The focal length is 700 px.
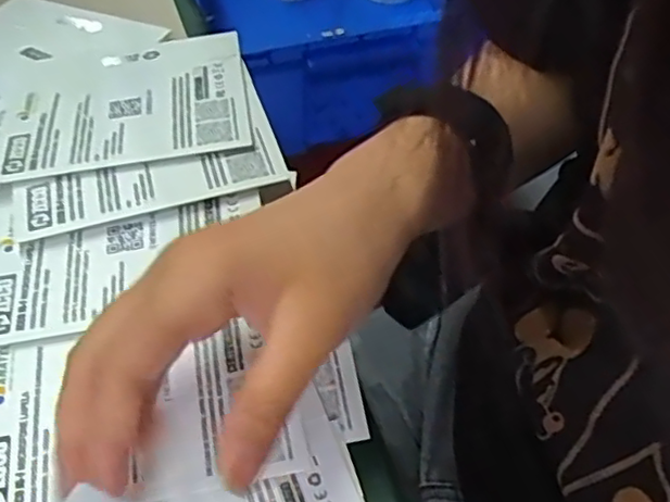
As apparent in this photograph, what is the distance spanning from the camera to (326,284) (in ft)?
0.686

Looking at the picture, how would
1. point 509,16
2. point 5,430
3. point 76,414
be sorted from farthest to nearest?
point 509,16, point 5,430, point 76,414

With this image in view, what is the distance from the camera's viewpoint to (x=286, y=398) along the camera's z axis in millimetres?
200

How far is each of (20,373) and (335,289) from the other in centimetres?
13.6

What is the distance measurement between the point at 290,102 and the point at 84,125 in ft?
1.203

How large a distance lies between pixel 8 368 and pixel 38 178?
3.66 inches

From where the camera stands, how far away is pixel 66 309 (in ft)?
0.910

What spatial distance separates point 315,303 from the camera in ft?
0.674

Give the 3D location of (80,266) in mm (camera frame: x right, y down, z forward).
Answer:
(-106, 7, 291)

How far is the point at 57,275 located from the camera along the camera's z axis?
28.9 cm

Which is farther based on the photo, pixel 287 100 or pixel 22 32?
pixel 287 100

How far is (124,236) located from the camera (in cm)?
29.9

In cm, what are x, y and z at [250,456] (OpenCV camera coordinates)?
(-2.3, 5.6, 19.1)

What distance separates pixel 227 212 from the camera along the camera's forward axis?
308 millimetres

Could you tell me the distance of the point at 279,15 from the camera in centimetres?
95.8

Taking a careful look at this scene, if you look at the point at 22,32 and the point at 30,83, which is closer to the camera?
the point at 30,83

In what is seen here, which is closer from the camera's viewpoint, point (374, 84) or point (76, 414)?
point (76, 414)

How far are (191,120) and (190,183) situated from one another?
0.133 ft

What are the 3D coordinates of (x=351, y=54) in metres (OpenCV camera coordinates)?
(0.015, -0.178, 0.642)

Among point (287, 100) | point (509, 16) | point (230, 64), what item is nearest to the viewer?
point (509, 16)

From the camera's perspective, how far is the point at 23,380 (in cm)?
26.3

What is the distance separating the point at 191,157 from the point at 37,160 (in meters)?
0.072

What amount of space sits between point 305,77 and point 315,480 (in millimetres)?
472
